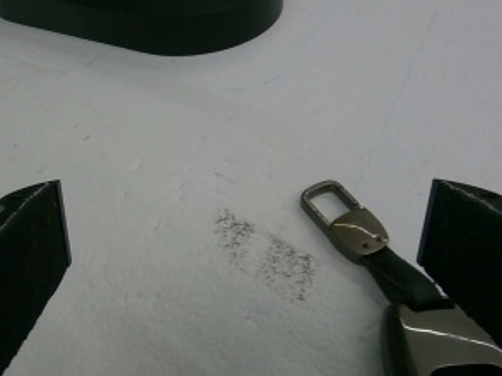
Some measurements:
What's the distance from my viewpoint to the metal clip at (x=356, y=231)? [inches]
about 6.2 inches
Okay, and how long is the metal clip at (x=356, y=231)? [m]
about 0.041 meters
